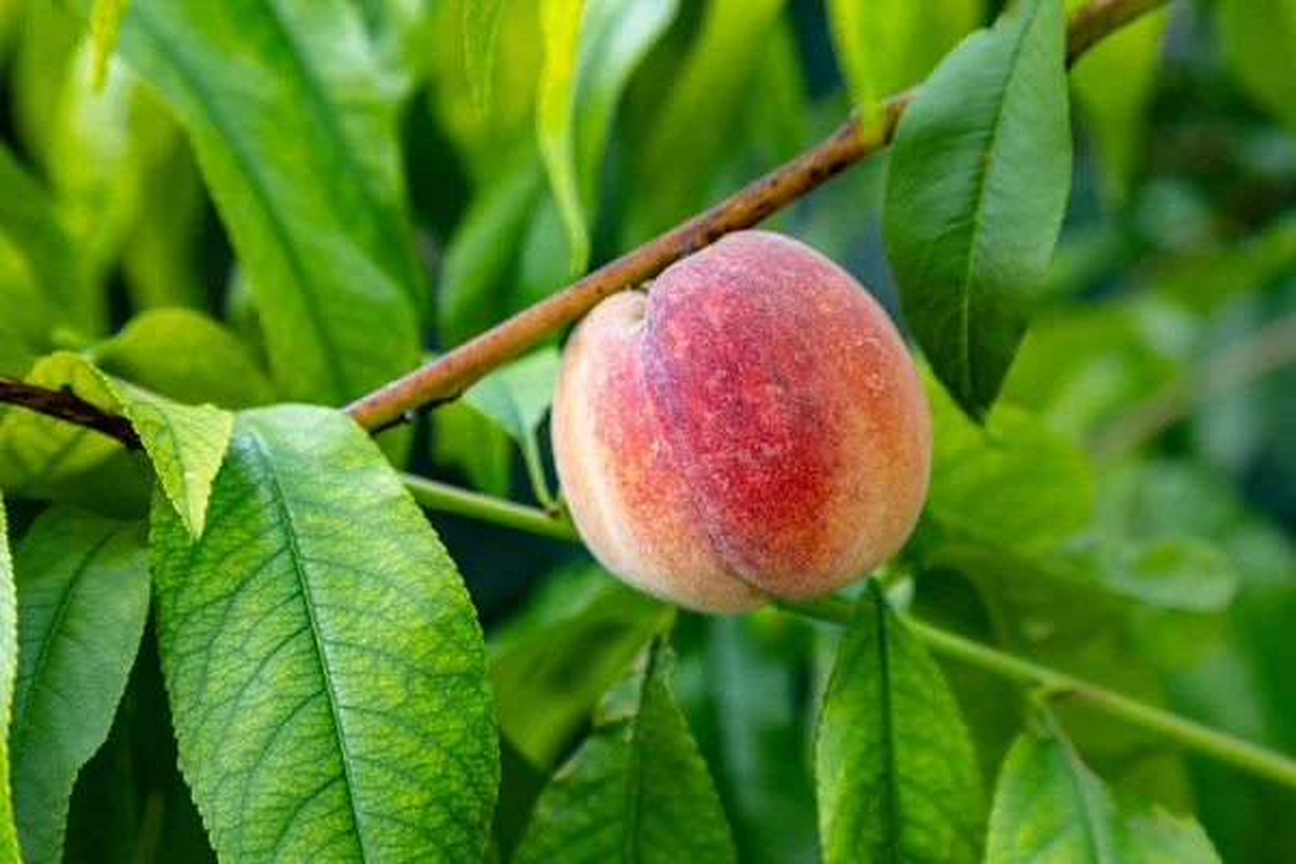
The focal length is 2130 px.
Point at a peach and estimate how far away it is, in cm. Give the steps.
Pixel: (744, 430)
Endpoints: (558, 461), (921, 396)
Size in the image = sqrt((921 - 558)^2 + (461 - 396)^2) = 369 px
Physical size: about 6.2 cm
Depth = focal length * physical size / size in the image = 2130 * 6.2 / 369 = 35.8 cm
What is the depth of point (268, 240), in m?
0.449
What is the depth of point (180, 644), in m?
0.341
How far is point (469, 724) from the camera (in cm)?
33.7
